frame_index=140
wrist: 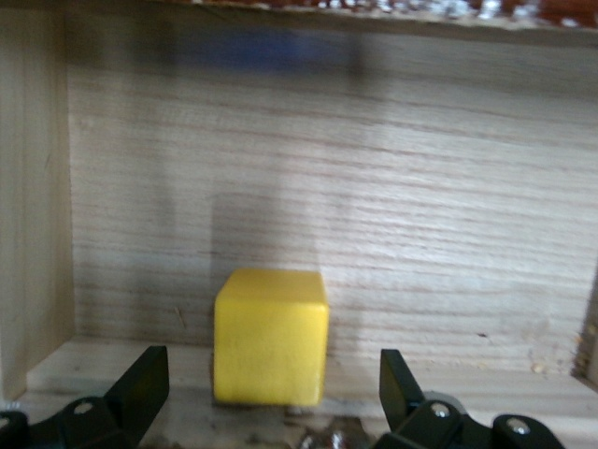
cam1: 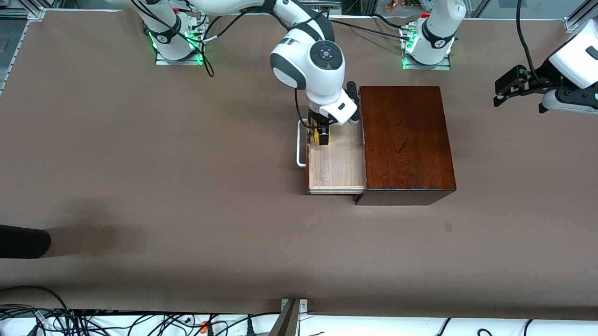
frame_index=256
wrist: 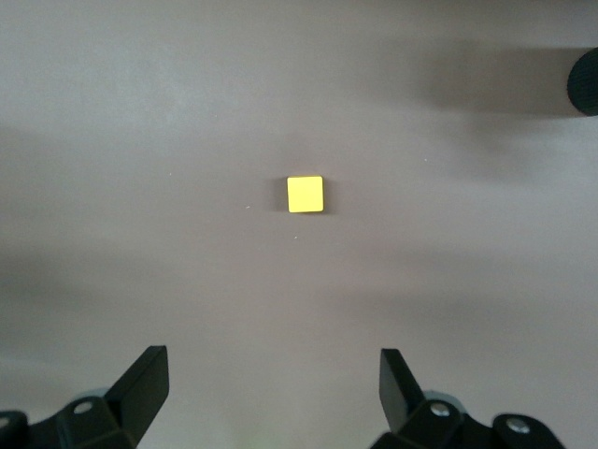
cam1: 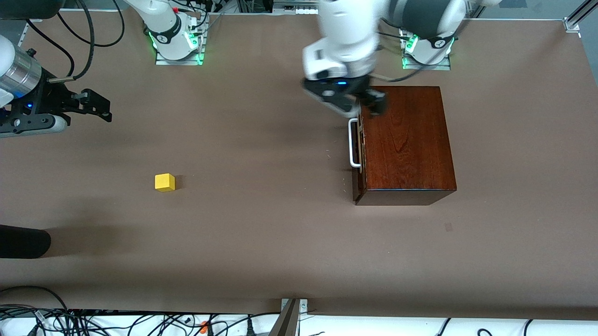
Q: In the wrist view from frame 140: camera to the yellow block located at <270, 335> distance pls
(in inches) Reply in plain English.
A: Looking through the camera, the yellow block located at <270, 335> is about 6.1 in away.
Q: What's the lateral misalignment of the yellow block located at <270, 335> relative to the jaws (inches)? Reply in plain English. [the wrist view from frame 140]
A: In the left-right direction, the yellow block located at <270, 335> is displaced from the claw by 0.1 in to the left.
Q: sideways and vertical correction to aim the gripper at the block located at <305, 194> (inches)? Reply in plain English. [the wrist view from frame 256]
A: In its own frame, the gripper should go toward the block located at <305, 194> by 0.8 in to the right and 2.5 in up.
